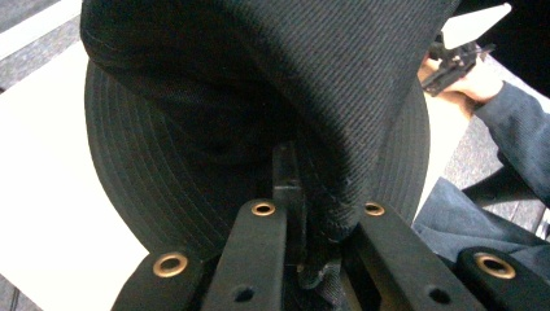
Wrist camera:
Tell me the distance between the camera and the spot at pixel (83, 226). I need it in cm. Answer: 38.4 centimeters
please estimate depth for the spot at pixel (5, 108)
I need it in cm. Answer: 41.0 centimeters
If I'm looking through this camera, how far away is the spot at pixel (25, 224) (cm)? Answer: 37.0 centimeters
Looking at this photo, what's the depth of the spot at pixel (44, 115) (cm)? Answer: 41.8 centimeters
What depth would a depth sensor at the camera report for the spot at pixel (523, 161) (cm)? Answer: 50.8 centimeters
